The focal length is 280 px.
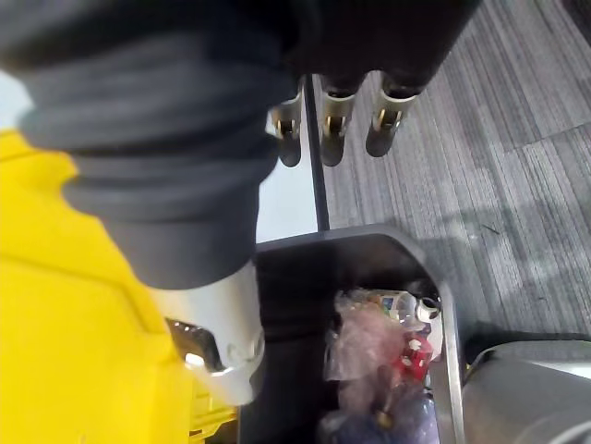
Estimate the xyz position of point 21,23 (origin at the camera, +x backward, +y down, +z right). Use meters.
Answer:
(-0.035, -0.027, -0.035)

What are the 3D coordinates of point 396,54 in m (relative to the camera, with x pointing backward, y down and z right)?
(-0.064, -0.040, 0.025)

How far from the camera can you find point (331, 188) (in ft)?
2.649

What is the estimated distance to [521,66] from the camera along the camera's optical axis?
1.922 feet

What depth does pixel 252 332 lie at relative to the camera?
0.222 feet

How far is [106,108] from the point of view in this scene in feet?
0.124

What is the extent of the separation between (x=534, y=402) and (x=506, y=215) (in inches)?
18.76

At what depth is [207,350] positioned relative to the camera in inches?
2.50

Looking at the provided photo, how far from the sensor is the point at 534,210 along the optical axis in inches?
20.34

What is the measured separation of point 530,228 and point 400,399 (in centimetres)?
38.8

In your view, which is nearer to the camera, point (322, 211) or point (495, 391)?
point (495, 391)

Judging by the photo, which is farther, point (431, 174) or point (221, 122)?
point (431, 174)

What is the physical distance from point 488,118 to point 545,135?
0.110m

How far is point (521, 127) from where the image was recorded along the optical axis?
1.835 ft

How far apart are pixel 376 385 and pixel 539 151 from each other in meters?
0.531

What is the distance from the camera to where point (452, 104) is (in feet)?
2.143

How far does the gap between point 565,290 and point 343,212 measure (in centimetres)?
46.2

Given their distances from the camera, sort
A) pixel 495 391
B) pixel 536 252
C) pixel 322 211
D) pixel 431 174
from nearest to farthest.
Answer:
pixel 495 391
pixel 536 252
pixel 431 174
pixel 322 211

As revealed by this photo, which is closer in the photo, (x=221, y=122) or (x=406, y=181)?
(x=221, y=122)

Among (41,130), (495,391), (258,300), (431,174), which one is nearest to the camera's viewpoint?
(41,130)

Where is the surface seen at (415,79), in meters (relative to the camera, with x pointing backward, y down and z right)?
(-0.082, -0.044, 0.037)

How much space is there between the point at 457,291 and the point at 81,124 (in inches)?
25.58

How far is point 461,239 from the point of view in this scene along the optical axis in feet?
1.888
